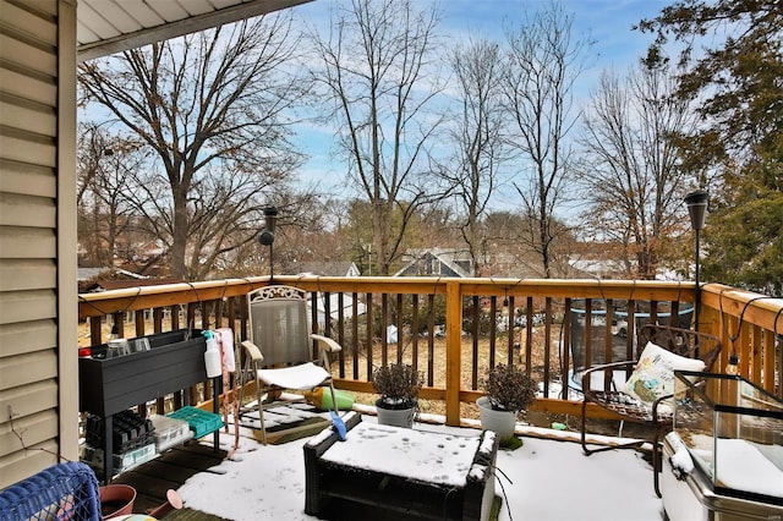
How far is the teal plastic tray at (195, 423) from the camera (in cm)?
252.5
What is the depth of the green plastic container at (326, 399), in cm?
340.0
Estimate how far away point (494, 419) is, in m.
2.744
